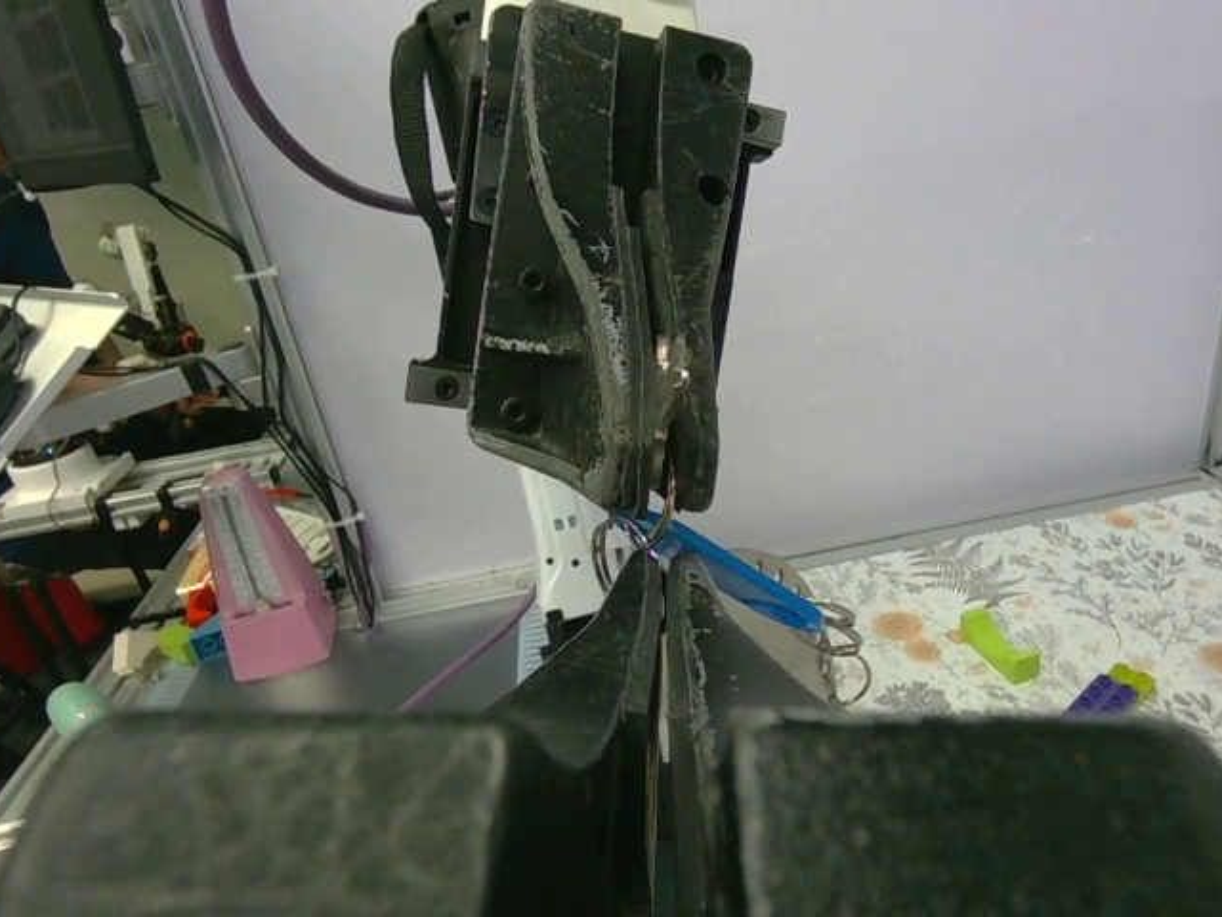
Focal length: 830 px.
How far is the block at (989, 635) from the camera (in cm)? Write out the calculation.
True size: about 8.3 cm
Opposite edges: (964, 612), (1035, 676)
Size in the image = sqrt((1035 - 964)^2 + (676 - 612)^2) = 96 px
Distance = focal length * true size / size in the image = 830 * 8.3 / 96 = 71.8 cm
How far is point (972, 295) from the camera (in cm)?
88.2
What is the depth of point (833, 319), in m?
0.871
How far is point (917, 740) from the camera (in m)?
0.033
